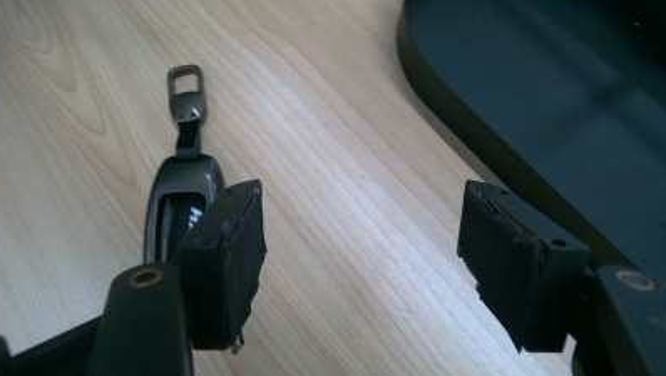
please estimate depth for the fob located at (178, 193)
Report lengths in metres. 0.187 m
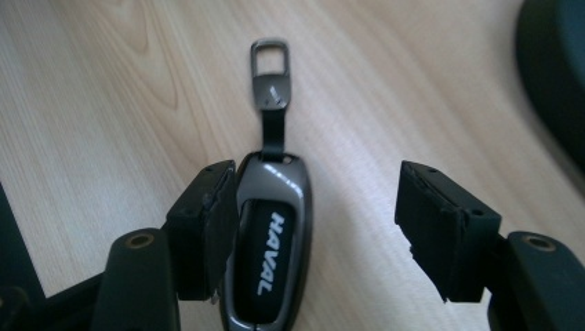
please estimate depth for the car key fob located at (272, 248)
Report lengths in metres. 0.132 m
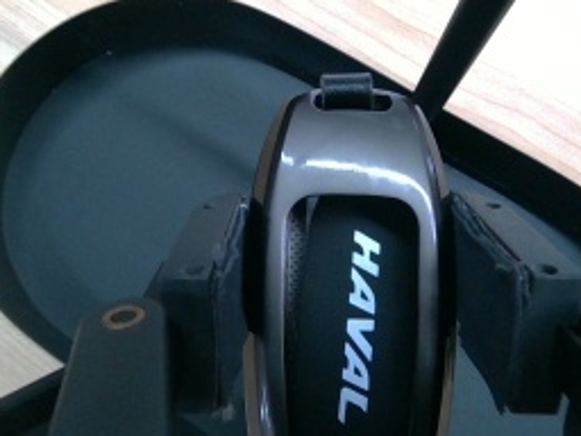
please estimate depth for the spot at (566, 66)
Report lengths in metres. 0.233 m
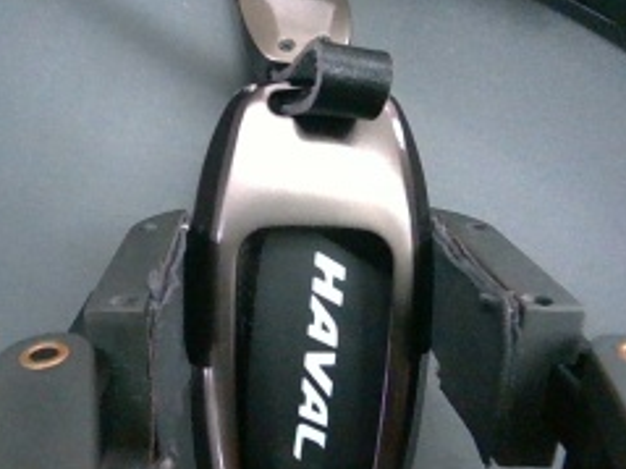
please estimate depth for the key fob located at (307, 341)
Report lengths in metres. 0.085 m
